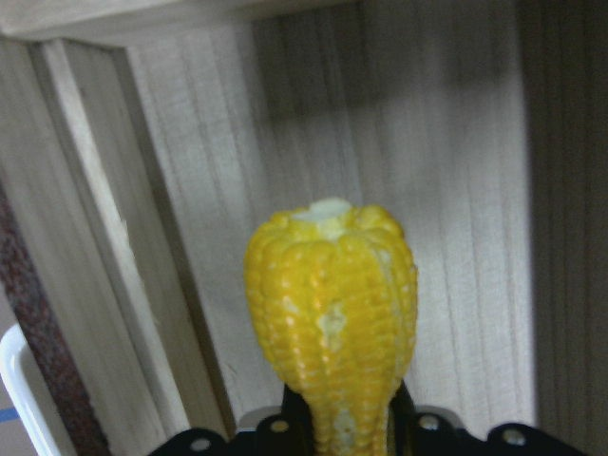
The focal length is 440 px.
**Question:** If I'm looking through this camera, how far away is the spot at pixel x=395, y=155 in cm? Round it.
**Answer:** 17 cm

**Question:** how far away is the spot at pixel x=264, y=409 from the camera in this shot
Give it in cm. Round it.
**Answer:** 13 cm

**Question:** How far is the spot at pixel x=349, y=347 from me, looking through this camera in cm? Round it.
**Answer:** 12 cm

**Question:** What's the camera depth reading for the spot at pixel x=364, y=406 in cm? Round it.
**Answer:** 12 cm

